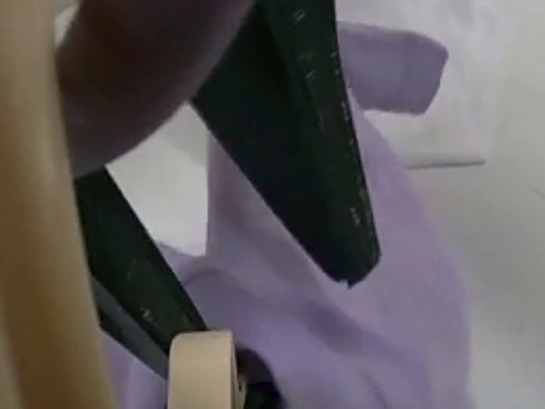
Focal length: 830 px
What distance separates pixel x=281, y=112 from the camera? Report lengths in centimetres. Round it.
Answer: 13
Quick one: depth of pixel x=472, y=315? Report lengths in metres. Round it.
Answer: 0.39
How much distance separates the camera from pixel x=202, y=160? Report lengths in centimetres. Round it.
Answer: 52
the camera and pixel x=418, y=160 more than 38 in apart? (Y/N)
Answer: N
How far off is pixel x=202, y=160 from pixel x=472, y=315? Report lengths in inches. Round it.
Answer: 8
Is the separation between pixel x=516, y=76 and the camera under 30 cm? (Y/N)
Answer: N
